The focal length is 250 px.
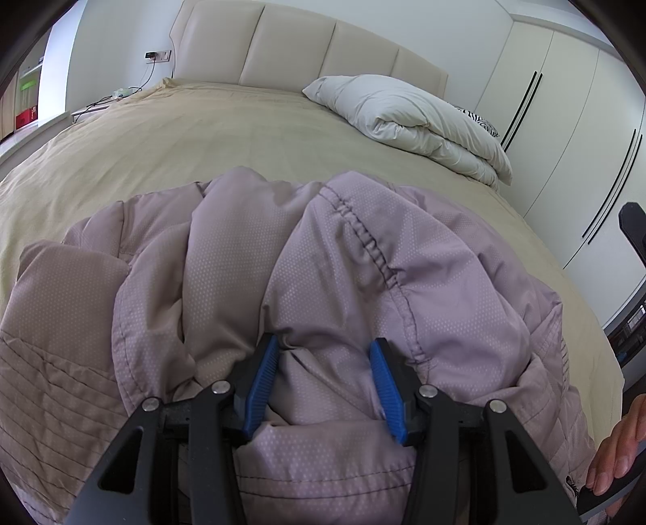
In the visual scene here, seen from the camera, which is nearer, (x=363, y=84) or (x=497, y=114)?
(x=363, y=84)

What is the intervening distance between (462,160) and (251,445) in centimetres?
103.7

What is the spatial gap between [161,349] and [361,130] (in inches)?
33.32

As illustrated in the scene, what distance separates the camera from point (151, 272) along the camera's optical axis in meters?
0.094

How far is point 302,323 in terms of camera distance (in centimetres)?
12.0

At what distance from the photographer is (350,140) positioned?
0.581 meters

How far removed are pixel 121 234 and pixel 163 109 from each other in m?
0.597

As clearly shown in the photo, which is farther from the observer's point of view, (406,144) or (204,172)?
(406,144)

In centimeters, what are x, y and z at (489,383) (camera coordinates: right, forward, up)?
(8.7, 10.0, -5.5)

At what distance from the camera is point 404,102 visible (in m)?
0.602

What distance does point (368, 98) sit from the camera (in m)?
0.650

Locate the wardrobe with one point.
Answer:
(573, 105)

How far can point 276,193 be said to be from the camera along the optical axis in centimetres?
16.4

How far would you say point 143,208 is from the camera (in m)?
0.138

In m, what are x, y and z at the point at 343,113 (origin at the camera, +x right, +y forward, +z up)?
(0.077, 0.800, 0.642)

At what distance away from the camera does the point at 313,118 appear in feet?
2.202

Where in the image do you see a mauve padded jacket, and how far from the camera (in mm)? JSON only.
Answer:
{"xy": [331, 259], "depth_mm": 138}

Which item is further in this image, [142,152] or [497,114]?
[497,114]

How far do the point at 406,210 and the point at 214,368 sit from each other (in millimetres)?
136
